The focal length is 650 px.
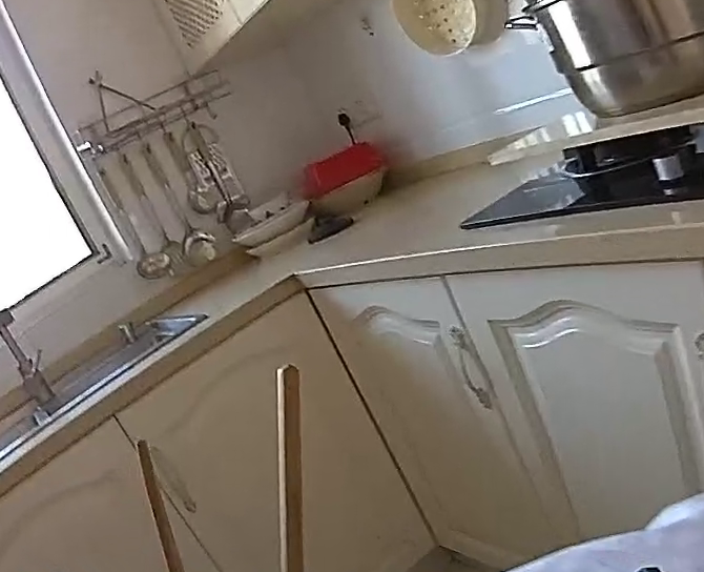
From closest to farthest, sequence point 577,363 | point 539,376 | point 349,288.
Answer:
1. point 577,363
2. point 539,376
3. point 349,288

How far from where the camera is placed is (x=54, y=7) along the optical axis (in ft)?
5.07

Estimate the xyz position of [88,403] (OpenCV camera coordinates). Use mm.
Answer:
(-451, 188, 1035)

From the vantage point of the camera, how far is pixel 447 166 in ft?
5.38

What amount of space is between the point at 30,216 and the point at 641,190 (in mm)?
1508

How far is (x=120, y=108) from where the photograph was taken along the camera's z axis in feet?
5.36

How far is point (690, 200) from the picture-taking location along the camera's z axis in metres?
0.61

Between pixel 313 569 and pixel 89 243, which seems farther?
pixel 89 243

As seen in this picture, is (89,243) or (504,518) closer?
(504,518)

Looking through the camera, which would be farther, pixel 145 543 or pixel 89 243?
pixel 89 243

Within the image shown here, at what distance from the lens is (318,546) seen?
1243 mm

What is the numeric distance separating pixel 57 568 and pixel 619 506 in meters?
0.92

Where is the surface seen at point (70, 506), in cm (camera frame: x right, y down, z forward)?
(-48.1, 35.8, 98.4)

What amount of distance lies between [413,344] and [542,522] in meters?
0.38

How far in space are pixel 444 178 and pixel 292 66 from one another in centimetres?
67.0

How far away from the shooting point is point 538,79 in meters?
1.29

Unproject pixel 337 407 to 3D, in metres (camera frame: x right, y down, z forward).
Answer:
(-0.028, 0.240, 1.277)

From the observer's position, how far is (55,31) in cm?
154.8

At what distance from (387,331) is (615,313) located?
48.0 cm

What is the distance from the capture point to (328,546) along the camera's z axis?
125.4 cm

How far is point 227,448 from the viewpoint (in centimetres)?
114.7

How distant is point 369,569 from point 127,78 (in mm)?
1393

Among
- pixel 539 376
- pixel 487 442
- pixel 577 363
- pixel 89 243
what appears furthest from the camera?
pixel 89 243
